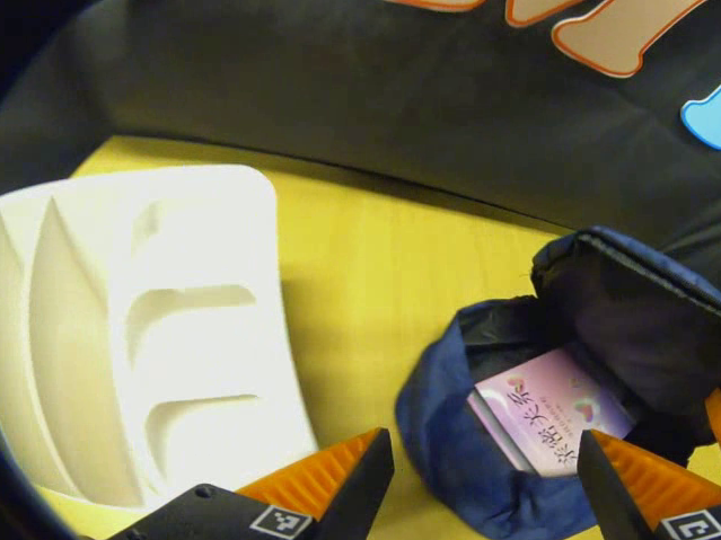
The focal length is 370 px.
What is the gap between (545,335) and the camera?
353mm

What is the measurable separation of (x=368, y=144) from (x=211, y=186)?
0.282 meters

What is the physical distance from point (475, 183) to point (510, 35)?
0.260m

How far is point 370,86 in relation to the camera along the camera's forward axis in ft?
1.203

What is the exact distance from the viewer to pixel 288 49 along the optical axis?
32.2cm

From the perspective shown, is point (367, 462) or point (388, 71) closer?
point (367, 462)

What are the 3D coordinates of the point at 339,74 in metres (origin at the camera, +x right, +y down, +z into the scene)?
(-0.045, -0.243, 0.355)

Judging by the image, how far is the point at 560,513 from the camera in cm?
19.5

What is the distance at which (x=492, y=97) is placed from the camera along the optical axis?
14.31 inches

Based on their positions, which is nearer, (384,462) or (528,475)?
(384,462)

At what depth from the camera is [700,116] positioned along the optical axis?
0.296 metres

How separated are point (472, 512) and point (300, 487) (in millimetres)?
219

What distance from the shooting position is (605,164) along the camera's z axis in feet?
1.378

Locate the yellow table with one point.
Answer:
[403, 268]

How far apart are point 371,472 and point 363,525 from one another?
0.080 feet

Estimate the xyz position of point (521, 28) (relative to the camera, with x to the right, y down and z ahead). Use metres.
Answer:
(0.131, -0.288, 0.269)

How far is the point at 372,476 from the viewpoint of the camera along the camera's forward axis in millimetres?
116

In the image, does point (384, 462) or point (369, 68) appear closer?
point (384, 462)
